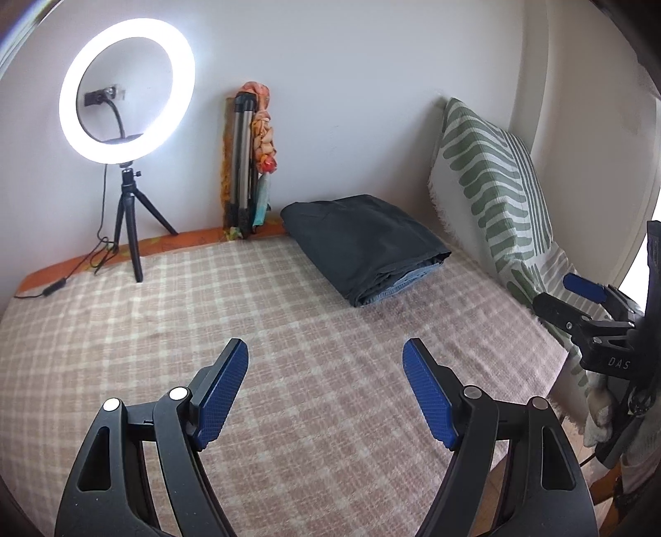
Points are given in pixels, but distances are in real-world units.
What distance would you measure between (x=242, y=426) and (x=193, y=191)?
458 mm

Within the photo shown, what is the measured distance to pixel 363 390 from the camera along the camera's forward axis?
28.1 cm

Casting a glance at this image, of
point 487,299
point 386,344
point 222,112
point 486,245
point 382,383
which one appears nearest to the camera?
point 382,383

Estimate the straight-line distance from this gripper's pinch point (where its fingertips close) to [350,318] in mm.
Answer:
252

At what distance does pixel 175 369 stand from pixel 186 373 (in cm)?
1.7

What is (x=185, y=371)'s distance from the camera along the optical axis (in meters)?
0.259

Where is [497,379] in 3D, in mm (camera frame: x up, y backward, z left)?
(-165, -306, -265)

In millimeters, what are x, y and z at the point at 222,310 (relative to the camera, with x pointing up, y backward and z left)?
(-55, -352, 152)

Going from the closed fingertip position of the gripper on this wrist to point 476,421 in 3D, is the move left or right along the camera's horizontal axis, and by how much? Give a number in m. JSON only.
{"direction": "right", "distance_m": 0.038}

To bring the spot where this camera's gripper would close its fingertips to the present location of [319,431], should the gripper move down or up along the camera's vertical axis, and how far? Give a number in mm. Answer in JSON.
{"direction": "down", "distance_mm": 134}

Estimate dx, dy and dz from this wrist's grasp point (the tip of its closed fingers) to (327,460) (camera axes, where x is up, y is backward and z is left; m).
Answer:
(-0.155, -0.077, -0.001)

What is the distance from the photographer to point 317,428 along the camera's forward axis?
0.237 m

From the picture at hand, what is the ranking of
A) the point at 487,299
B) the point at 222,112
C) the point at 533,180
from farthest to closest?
the point at 533,180 > the point at 487,299 > the point at 222,112

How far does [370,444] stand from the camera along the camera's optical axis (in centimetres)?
22.5

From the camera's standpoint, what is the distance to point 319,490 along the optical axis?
0.179 meters

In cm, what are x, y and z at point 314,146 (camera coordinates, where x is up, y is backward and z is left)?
(29.2, -53.7, 2.7)

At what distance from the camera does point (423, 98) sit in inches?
22.09

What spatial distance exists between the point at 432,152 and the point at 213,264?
70.8 centimetres

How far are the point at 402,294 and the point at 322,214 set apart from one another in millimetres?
225

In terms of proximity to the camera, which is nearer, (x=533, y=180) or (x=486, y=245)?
(x=486, y=245)

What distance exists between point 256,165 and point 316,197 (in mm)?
212

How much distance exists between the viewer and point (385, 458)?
212 millimetres

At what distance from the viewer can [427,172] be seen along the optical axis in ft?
2.423

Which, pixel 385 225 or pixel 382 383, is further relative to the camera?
pixel 385 225

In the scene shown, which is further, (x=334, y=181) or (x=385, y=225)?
(x=334, y=181)

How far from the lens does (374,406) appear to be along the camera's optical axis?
26.5 cm

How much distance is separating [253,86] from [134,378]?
50.5 cm
